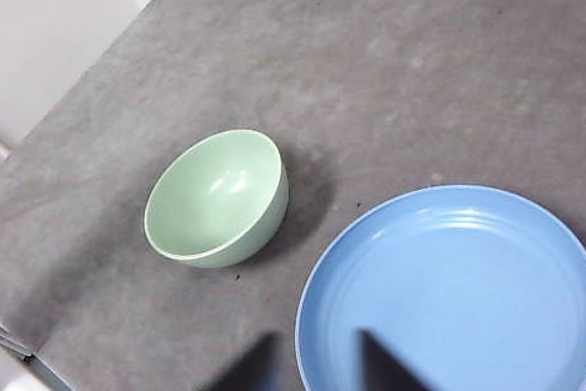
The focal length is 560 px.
Question: Sweeping your eyes across from the left edge, would the blue plate at x=467, y=277 be seen after or before the midpoint?
Answer: after

Question: If the two vertical halves of the frame changed places, would the blue plate at x=467, y=277 be found to the right of the centre line?
Answer: no

